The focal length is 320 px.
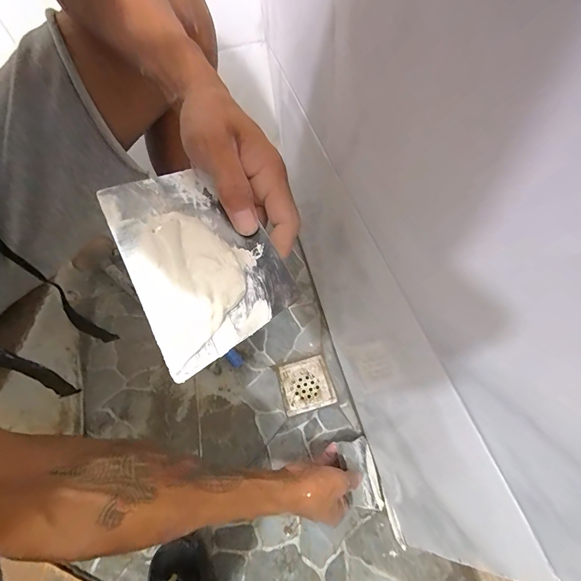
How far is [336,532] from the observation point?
18.55 inches

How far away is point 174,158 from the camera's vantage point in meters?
0.401

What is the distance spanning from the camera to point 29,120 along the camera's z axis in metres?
0.324

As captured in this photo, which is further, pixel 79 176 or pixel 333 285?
pixel 333 285

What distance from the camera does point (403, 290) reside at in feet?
0.782

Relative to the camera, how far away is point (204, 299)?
0.639ft

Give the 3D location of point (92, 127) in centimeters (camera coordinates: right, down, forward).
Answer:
(-21.4, -17.6, 34.7)

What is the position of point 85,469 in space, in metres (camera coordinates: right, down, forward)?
(-0.160, 0.140, 0.250)

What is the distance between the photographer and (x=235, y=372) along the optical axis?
25.07 inches

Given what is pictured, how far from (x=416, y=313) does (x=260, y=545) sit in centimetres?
45.8

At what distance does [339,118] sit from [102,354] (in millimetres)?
648

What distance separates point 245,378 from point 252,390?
0.029 m

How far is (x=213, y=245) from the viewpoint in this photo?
8.17 inches

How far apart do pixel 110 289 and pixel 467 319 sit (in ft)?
2.465

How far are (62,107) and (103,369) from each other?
1.608 feet

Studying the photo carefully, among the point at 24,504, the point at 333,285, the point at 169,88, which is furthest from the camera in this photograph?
the point at 333,285

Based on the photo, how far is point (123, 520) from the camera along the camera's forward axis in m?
0.247

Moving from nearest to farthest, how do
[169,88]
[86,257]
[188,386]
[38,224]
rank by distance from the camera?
[169,88] → [38,224] → [188,386] → [86,257]

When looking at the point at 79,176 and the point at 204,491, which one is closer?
the point at 204,491

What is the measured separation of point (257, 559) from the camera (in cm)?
46.4

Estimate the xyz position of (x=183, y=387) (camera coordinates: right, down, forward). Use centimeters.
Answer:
(-20.5, 18.6, 61.2)

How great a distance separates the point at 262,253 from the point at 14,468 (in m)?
0.211

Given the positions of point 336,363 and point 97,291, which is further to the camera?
point 97,291
